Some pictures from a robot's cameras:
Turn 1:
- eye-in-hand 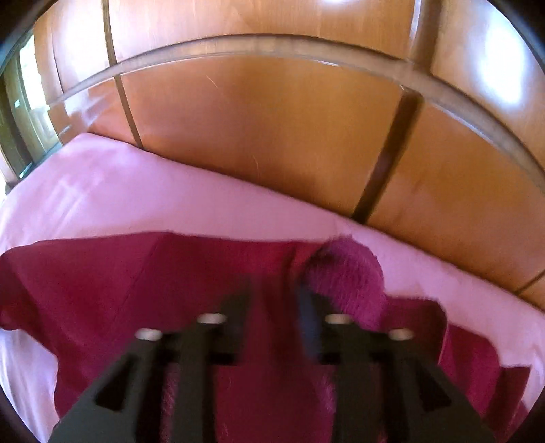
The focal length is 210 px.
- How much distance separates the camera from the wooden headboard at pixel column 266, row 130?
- approximately 233mm
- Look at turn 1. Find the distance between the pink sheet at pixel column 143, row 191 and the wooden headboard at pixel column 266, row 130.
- approximately 183mm
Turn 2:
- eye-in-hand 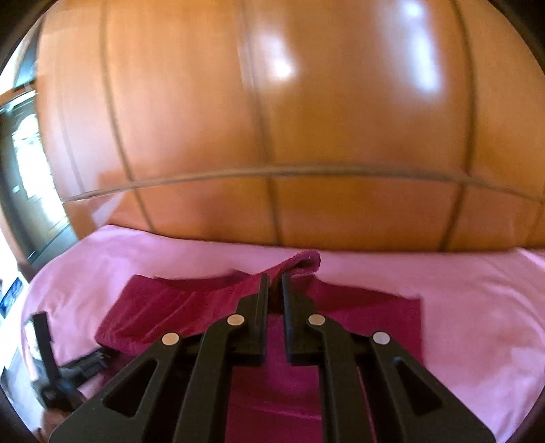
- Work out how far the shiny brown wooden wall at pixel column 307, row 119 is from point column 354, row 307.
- approximately 296mm
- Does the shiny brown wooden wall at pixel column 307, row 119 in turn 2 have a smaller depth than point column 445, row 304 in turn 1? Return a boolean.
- false
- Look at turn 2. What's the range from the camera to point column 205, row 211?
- approximately 478mm
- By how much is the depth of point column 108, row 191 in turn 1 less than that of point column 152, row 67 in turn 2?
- 45mm
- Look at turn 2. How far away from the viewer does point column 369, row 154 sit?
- approximately 318mm
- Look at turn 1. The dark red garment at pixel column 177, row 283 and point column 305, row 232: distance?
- approximately 139mm
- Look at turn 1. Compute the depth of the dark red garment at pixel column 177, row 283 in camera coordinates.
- approximately 176mm
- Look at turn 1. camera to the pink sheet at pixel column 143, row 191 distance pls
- approximately 250mm
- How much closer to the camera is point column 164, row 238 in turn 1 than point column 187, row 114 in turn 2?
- 147mm
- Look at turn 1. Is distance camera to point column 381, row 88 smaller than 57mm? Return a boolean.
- false
